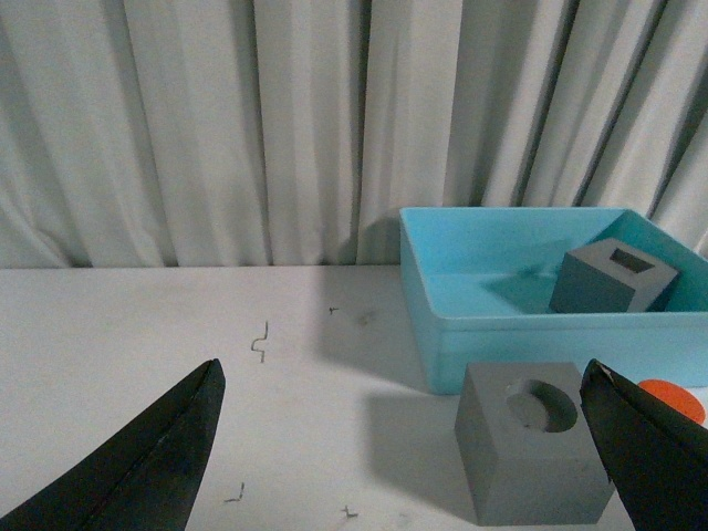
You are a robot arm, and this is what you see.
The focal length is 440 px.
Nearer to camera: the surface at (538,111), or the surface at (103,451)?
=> the surface at (103,451)
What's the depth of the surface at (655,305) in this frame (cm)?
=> 48.6 centimeters
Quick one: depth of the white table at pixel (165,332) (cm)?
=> 51.3 centimeters
